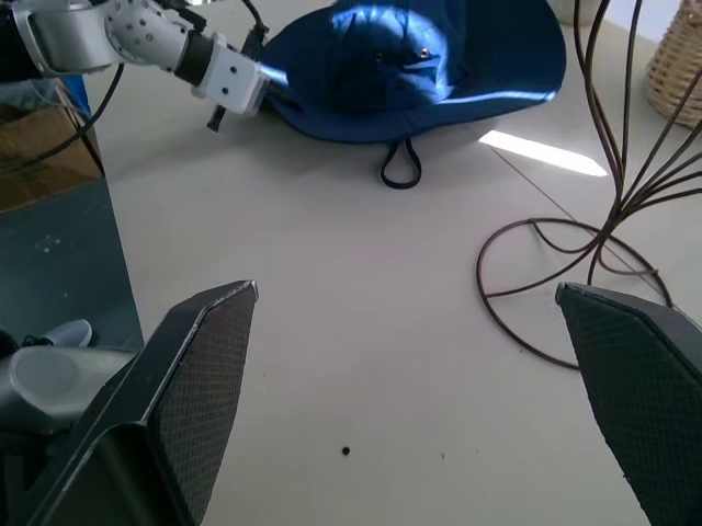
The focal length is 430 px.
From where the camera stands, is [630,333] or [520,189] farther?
[520,189]

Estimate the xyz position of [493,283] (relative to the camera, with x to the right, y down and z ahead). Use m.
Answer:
(0.122, 0.017, 0.356)

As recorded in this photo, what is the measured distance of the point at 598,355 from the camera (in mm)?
87

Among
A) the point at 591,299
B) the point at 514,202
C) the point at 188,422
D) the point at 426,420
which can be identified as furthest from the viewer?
the point at 514,202

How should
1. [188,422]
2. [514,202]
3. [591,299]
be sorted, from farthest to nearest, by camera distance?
[514,202] → [591,299] → [188,422]

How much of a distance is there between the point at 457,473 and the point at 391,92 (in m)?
0.37

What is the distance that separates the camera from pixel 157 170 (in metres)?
0.45

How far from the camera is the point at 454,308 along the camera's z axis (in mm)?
342

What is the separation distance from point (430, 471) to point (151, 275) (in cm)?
26.9

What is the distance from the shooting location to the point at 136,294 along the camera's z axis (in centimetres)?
36.4

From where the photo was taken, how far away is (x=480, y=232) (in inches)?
15.40

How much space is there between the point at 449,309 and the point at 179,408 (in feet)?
0.98

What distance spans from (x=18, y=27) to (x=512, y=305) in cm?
43.8

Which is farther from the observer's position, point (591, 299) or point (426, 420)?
point (426, 420)

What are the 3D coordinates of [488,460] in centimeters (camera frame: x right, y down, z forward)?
(9.0, 12.4, 26.9)

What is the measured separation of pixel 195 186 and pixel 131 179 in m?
0.07

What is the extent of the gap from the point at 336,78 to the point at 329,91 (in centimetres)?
1.5

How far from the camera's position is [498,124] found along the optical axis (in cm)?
49.1

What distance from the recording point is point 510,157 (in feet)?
1.49

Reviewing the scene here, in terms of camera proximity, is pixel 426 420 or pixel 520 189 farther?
pixel 520 189

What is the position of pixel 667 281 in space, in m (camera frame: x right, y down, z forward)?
(0.267, 0.015, 0.354)

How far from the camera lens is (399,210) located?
40.9 cm

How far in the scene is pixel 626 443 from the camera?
0.08 metres
